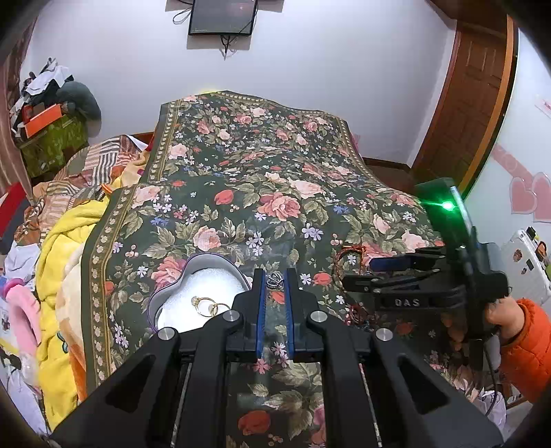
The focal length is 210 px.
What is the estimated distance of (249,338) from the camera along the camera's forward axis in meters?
0.069

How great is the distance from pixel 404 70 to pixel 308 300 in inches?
83.63

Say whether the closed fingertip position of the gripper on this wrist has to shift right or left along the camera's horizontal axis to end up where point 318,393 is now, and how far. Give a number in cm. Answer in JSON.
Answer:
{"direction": "right", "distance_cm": 3.8}

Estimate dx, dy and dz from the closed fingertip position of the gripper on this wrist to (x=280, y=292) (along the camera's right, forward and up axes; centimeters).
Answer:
(0.5, 9.1, -4.2)

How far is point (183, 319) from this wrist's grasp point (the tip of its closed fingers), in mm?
96

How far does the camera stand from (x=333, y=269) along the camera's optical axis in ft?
0.847

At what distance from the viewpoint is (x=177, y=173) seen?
1.439ft

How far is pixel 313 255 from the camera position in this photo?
25.9 cm

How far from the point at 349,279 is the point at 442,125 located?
2.128m

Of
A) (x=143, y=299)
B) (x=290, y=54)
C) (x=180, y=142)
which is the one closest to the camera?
(x=143, y=299)

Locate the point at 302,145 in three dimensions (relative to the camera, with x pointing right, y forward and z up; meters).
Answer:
(0.086, 0.663, 0.253)

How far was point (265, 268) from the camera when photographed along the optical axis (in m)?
0.240

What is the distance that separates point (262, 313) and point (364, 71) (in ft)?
6.047

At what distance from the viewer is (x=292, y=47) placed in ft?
3.497

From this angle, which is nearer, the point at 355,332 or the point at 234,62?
the point at 355,332

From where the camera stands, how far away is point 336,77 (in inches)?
50.50

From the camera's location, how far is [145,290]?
18.6cm

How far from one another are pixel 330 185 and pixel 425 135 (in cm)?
204.8

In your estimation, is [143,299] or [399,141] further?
[399,141]

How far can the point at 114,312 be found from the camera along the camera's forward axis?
16.2 centimetres

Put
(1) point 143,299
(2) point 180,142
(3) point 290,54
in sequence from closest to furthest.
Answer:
1. (1) point 143,299
2. (2) point 180,142
3. (3) point 290,54

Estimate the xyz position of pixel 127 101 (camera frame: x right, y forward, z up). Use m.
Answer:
(-1.034, 1.018, 0.841)

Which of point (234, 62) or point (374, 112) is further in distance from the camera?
point (374, 112)

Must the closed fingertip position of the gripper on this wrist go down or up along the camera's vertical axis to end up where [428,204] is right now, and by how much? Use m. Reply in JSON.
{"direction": "up", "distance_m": 0.048}

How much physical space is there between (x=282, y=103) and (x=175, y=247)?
146.3 centimetres

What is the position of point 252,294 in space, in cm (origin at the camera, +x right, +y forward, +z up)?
(-1.1, 9.3, -3.3)

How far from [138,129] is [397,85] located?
2164 mm
